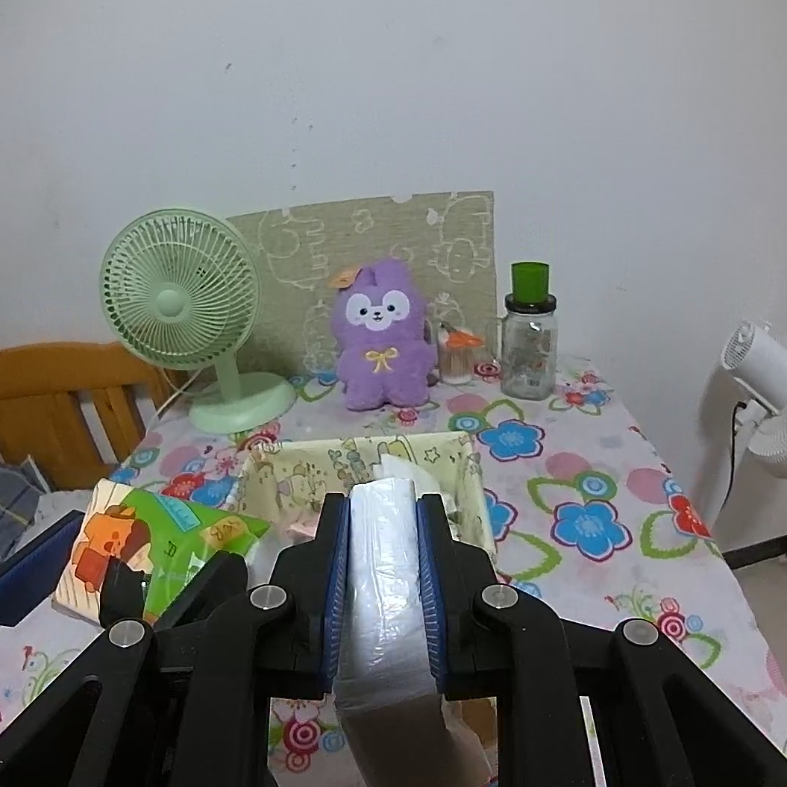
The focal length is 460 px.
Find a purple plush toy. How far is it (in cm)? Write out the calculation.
Pixel: (386, 345)
Edge pixels: (335, 340), (431, 329)
Size in pixels = √((431 - 335)² + (340 - 329)²) = 97 px
True size ≈ 13.8 cm
Distance from the camera = focal length × true size / size in pixels = 460 × 13.8 / 97 = 65.4 cm
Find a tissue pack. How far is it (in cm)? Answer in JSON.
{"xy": [147, 538], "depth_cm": 12.4}
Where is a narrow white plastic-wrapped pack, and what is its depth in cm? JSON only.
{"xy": [386, 568], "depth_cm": 10.1}
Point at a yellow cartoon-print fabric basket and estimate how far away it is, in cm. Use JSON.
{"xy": [303, 471], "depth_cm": 41.1}
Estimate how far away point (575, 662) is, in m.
0.065
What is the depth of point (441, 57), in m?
0.542
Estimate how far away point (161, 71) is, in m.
0.554
